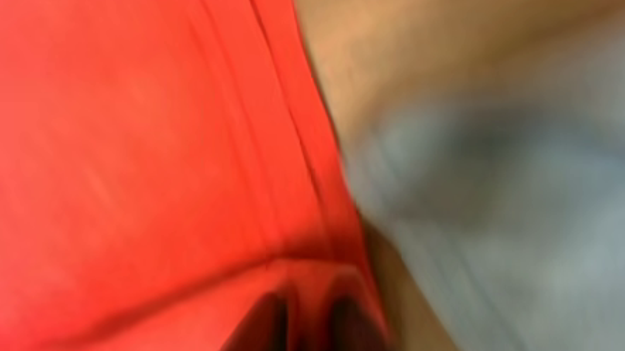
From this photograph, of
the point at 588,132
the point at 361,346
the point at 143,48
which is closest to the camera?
the point at 361,346

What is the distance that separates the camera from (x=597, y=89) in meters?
0.111

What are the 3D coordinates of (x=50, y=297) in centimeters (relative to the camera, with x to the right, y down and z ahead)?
(-8.5, 4.0, 14.9)

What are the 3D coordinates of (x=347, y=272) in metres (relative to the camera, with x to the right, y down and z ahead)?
(0.010, 0.027, 0.130)

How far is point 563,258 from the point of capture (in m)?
0.119

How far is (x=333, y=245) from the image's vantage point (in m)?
0.131

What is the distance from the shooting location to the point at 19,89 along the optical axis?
14.2 cm

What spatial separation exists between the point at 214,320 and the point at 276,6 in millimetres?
93

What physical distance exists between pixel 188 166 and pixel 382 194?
0.188ft

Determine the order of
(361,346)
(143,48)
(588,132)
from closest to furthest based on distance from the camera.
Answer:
(361,346)
(588,132)
(143,48)

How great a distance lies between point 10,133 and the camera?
0.473 ft

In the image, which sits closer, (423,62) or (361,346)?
(361,346)

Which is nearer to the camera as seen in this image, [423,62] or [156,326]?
[423,62]

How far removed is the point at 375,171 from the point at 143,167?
70 millimetres

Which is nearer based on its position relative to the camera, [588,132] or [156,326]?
[588,132]

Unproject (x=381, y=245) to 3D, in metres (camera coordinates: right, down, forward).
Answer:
(0.019, 0.019, 0.130)

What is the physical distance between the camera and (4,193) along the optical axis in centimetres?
14.7

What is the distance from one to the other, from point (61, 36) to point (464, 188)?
0.415 ft

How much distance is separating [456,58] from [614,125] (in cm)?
4.1

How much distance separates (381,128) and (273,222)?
0.135ft

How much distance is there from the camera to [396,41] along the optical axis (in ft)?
0.396

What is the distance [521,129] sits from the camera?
11.6cm

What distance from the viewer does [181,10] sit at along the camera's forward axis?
0.130 metres
